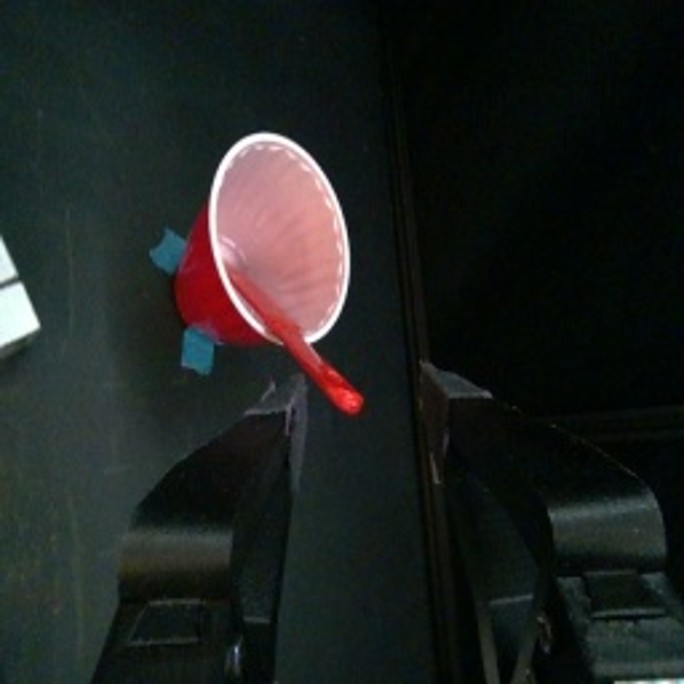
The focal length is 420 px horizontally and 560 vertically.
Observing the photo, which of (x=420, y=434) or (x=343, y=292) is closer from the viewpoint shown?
(x=343, y=292)

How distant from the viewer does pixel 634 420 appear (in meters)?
0.334

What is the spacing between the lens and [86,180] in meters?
0.287

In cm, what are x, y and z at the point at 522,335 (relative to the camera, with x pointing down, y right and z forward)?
(-0.4, 17.9, 42.1)

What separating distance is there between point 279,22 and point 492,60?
0.227 metres

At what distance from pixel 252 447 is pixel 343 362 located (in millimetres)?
334

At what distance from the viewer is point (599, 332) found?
1.211 feet

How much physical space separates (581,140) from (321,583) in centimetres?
38.3

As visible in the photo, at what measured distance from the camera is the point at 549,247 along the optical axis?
0.402m

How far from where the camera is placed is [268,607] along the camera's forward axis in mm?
102

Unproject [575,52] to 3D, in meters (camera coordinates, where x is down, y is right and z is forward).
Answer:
(-0.198, 0.213, 0.381)

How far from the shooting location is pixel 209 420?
0.326 metres

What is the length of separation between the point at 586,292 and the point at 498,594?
1.111 feet

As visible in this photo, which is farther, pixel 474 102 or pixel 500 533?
pixel 474 102

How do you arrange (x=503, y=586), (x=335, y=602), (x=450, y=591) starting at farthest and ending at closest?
(x=450, y=591) > (x=335, y=602) > (x=503, y=586)

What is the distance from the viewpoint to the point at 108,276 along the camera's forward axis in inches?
11.38

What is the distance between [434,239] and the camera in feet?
1.623

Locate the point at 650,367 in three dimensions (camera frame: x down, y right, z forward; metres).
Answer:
(0.017, 0.252, 0.341)

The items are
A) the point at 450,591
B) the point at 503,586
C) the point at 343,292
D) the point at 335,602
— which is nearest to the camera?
the point at 503,586

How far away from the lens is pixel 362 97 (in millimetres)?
511

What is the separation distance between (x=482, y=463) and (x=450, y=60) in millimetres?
473

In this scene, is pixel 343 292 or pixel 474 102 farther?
pixel 474 102

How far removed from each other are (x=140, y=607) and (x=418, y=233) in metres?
0.475
